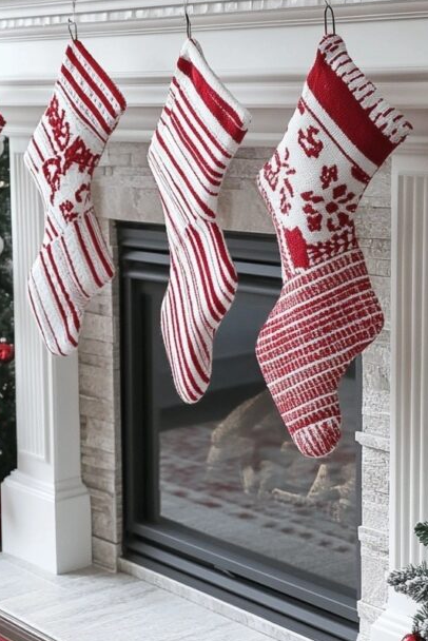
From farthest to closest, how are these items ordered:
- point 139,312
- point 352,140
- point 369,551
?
point 139,312 → point 369,551 → point 352,140

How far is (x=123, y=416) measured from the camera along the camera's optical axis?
10.7 feet

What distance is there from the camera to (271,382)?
2.30 meters

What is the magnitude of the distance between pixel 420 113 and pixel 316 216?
0.27 meters

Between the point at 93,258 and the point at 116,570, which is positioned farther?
the point at 116,570

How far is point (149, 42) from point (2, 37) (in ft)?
1.82

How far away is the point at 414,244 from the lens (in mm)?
2299

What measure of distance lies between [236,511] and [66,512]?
50 cm

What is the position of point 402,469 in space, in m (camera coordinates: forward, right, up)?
(2.39, 0.37, -0.29)

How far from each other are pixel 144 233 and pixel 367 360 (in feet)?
2.65

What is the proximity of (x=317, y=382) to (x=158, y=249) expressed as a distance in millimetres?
961

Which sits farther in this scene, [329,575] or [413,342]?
[329,575]

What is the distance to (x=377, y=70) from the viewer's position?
2.23 meters

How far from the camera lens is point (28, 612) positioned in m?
3.04

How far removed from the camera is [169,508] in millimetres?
3270

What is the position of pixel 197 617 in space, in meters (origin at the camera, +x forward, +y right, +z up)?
(3.03, -0.04, -0.73)

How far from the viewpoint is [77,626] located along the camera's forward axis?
2.96m

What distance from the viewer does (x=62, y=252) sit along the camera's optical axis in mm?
2764

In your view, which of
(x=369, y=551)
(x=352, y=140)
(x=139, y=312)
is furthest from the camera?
(x=139, y=312)

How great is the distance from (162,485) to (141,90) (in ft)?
3.60

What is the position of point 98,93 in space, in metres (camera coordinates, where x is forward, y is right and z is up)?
(2.64, -0.25, 0.50)

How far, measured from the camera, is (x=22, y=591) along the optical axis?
3.18 metres

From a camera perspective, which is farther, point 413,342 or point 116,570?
point 116,570
